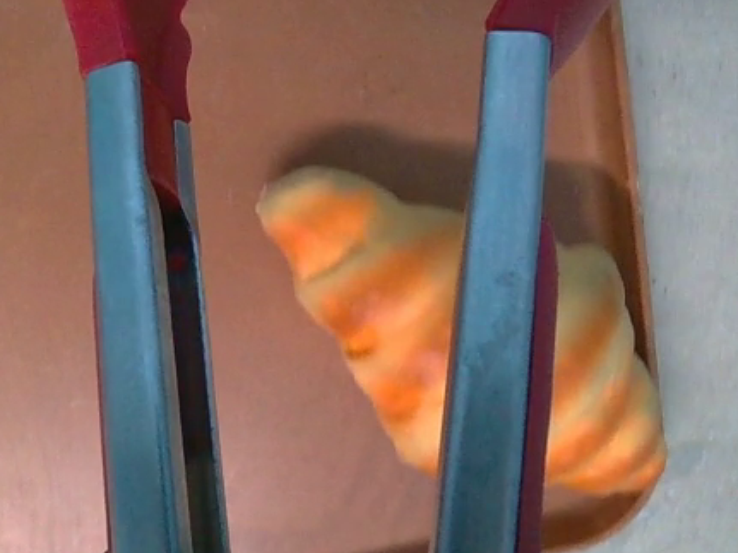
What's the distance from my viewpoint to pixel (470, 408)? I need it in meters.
0.066 m
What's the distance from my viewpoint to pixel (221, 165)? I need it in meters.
0.208 m
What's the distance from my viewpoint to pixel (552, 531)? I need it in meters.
0.238 m
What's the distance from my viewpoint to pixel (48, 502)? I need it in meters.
0.219 m
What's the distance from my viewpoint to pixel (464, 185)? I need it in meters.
0.218 m
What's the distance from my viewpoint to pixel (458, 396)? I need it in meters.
0.067 m
